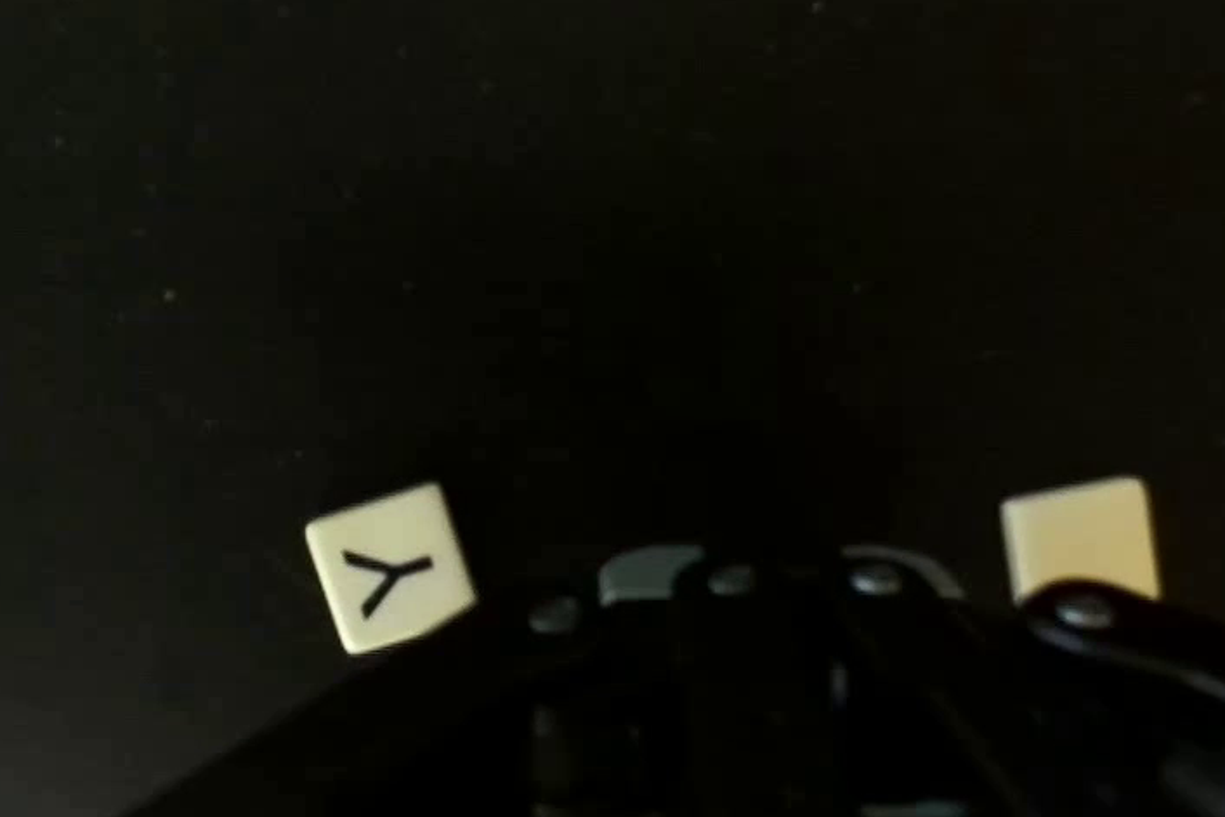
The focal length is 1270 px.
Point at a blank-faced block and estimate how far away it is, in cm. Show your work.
Location: (1081, 540)
Opposite edges: (1007, 555), (1154, 534)
Apparent size = √((1154 − 1007)² + (555 − 534)²) = 148 px
Actual size ≈ 2.1 cm
Distance = focal length × actual size / apparent size = 1270 × 2.1 / 148 = 18.0 cm
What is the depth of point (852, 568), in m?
0.132
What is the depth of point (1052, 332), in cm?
17.3
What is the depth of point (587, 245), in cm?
16.9
